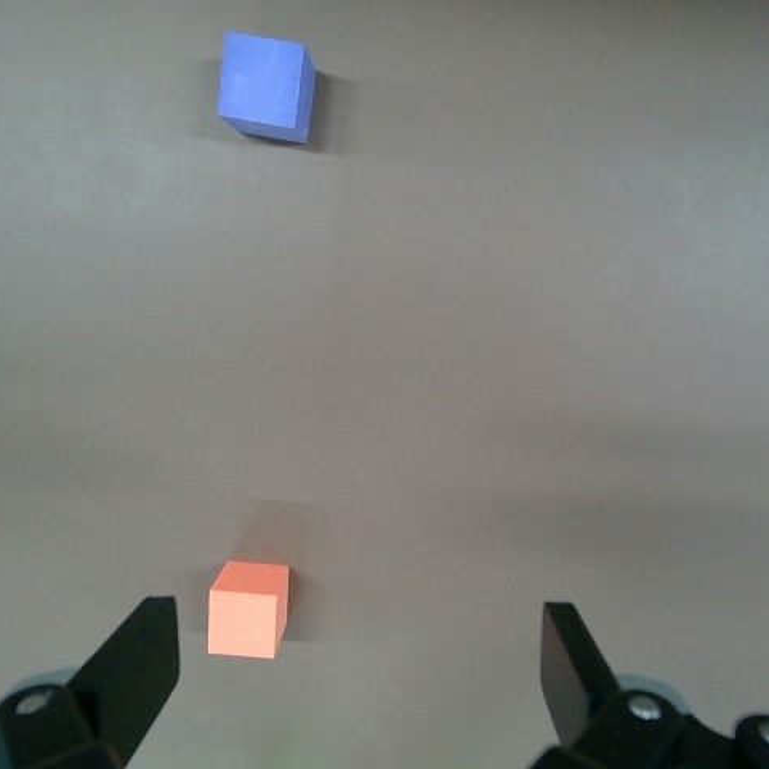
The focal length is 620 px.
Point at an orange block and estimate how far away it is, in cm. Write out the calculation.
Location: (247, 609)
Edge pixels: (243, 656), (251, 563)
Size in pixels = sqrt((251 - 243)^2 + (656 - 563)^2) = 93 px
Physical size ≈ 8.2 cm
Depth = focal length * physical size / size in pixels = 620 * 8.2 / 93 = 54.7 cm
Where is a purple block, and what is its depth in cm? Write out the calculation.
Location: (266, 87)
Edge pixels: (220, 80), (313, 96)
Size in pixels = sqrt((313 - 220)^2 + (96 - 80)^2) = 94 px
Physical size ≈ 7.2 cm
Depth = focal length * physical size / size in pixels = 620 * 7.2 / 94 = 47.5 cm
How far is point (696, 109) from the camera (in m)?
0.524
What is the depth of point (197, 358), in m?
0.562
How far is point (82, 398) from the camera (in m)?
0.568
